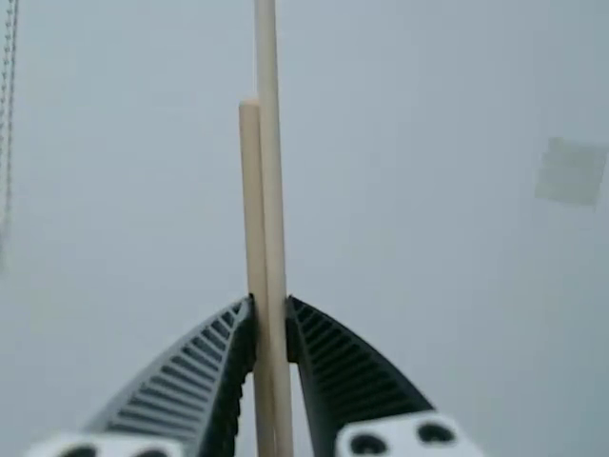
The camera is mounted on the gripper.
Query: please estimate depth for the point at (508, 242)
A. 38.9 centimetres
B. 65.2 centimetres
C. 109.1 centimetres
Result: A
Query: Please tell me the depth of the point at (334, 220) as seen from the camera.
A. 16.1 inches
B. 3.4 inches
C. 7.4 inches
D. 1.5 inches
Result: A
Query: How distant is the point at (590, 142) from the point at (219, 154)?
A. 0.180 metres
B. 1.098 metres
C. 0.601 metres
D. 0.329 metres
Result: D
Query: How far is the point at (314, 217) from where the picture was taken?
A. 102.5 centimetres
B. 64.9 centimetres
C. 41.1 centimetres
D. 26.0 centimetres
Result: C
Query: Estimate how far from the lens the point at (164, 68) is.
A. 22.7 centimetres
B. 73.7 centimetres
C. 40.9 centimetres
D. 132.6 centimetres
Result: C
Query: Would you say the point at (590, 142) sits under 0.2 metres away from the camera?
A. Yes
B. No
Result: B
